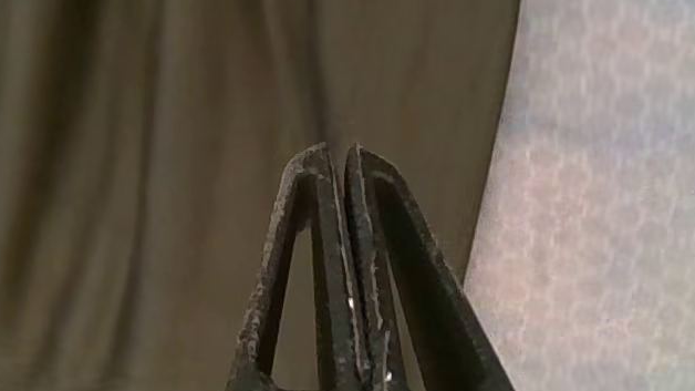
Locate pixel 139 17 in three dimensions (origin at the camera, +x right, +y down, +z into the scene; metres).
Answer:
(-0.052, -0.045, 0.175)

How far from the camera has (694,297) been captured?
18.9 cm

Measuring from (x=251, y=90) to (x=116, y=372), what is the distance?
0.322 feet

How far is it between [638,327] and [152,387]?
0.14 metres

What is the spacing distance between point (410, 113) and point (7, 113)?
106 millimetres

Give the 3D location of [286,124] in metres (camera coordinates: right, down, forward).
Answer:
(-0.016, -0.018, 0.177)

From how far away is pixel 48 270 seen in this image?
0.673 feet

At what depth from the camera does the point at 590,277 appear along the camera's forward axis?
0.19 m

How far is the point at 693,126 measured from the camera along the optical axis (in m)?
0.17

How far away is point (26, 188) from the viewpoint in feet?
0.63

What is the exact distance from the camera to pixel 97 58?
180mm

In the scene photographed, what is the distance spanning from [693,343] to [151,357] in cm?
14.6

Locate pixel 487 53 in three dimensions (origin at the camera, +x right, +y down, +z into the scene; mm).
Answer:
(33, -34, 175)

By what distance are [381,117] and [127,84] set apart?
66 millimetres

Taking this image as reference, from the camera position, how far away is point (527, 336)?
0.20m

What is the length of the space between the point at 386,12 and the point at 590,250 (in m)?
0.08

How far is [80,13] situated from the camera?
174mm

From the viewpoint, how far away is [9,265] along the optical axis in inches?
7.93
